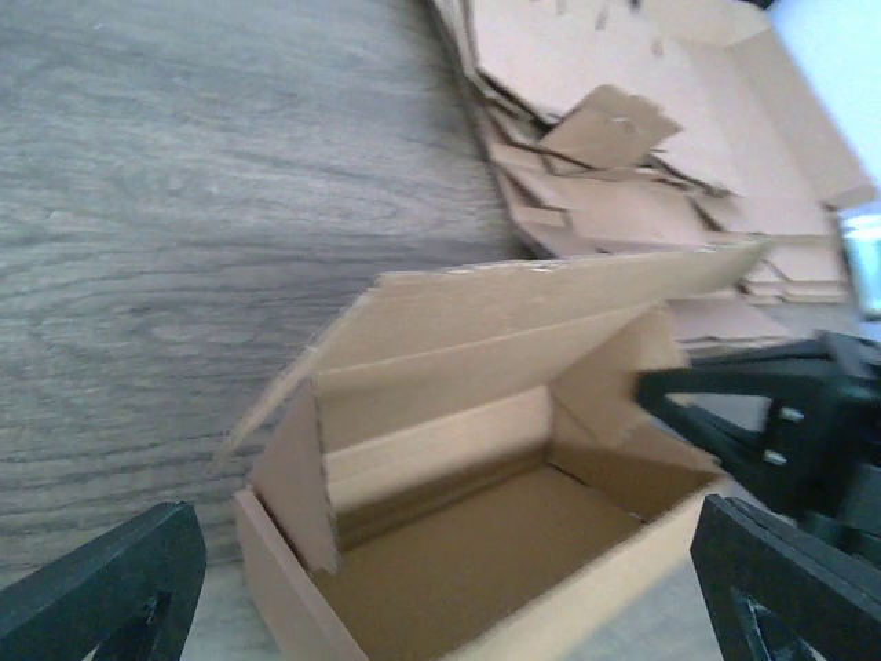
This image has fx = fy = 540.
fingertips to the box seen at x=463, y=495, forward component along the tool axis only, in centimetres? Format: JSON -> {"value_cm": 14}
